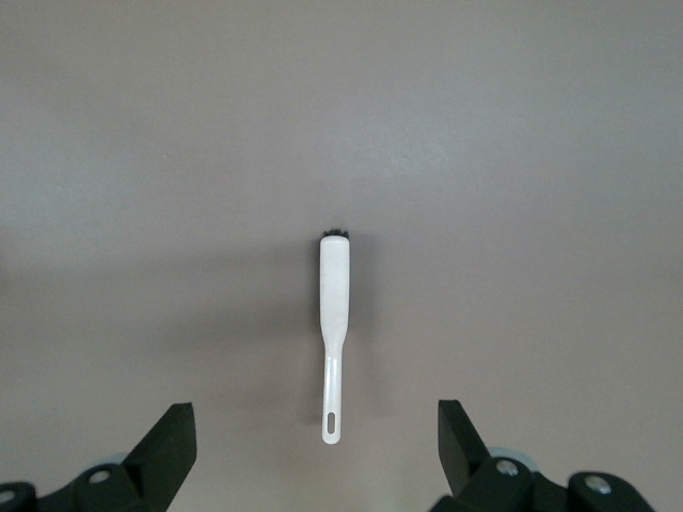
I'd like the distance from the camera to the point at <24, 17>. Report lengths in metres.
0.535

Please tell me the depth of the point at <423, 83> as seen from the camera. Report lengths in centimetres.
54.4

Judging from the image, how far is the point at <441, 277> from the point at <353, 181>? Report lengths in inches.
7.3

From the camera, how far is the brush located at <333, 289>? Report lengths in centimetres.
54.7

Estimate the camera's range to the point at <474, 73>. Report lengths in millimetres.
541

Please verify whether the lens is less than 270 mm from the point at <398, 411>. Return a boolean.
false

